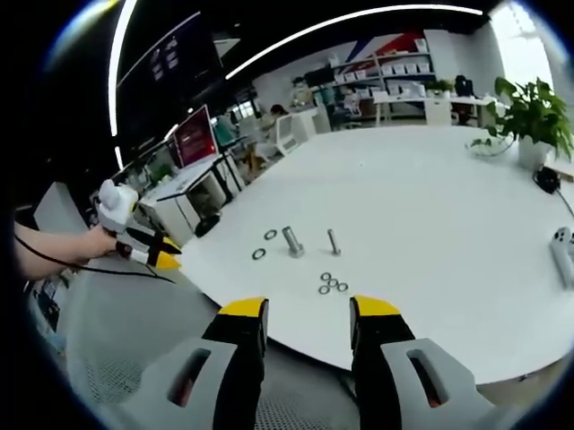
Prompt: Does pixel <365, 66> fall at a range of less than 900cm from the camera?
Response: yes

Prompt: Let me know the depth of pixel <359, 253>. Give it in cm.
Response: about 33.8cm

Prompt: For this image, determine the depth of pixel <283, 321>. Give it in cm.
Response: about 27.2cm

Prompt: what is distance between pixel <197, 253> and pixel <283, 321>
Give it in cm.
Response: about 39.2cm

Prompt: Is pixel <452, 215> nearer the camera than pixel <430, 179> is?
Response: yes

